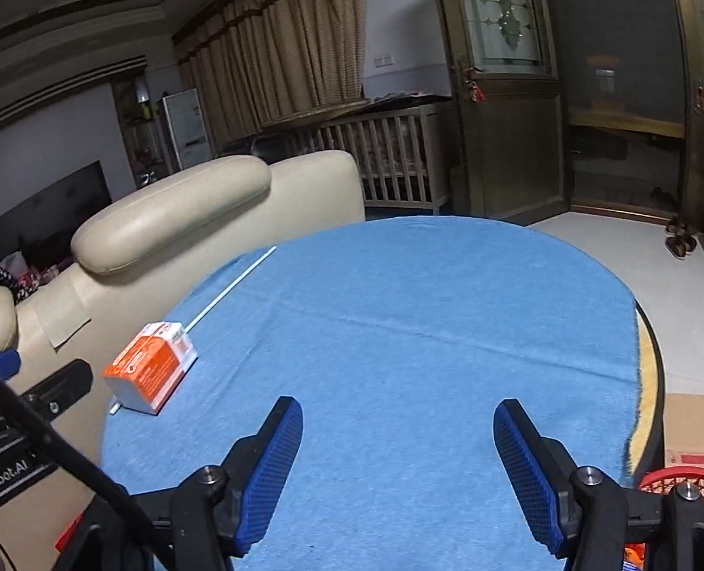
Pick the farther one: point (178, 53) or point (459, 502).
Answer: Point (178, 53)
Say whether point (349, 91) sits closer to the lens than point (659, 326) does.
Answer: No
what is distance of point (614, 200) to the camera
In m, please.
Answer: Around 2.19 m
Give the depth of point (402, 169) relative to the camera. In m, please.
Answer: Around 2.27 m
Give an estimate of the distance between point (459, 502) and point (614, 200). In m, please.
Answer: Around 2.83 m
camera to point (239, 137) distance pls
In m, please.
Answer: Around 3.84 m
